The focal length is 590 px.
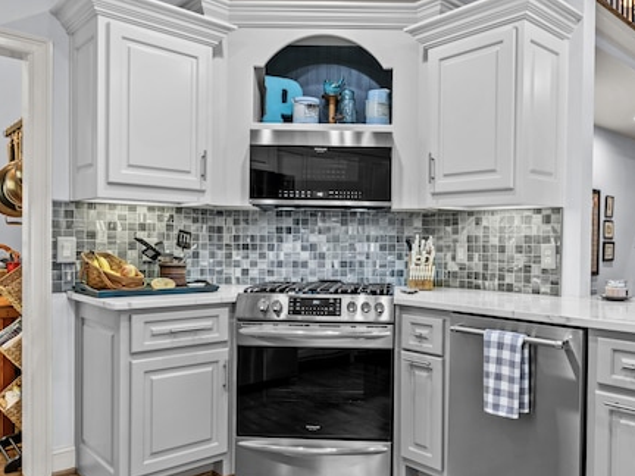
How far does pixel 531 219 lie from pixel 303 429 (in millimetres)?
1563

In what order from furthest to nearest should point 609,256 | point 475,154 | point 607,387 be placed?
point 609,256, point 475,154, point 607,387

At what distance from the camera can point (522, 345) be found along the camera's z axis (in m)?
2.21

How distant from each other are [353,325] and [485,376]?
72cm

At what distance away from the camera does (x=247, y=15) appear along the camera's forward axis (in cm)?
323

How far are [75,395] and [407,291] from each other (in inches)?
69.4

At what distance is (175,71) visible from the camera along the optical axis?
299 centimetres

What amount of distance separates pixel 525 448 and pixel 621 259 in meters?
5.29

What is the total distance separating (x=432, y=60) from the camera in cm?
299

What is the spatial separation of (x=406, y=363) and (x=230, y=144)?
4.88ft

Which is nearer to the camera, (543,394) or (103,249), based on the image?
(543,394)

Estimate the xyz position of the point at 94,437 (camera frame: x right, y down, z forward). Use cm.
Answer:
(-104, 94, 287)

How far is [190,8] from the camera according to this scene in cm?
332

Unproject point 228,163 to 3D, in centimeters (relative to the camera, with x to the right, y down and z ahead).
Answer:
(-47, -40, 323)

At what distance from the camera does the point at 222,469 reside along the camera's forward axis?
116 inches

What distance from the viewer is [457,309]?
8.18 feet

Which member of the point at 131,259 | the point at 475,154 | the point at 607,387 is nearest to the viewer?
the point at 607,387

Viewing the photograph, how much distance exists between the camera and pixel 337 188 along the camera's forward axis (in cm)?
317

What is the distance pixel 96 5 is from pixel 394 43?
1.45 m

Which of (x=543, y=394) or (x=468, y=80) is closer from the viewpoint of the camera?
(x=543, y=394)

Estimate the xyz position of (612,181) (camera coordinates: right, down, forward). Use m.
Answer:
(3.37, -0.65, 6.48)

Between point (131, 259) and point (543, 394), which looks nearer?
point (543, 394)

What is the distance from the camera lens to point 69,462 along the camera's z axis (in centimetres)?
308
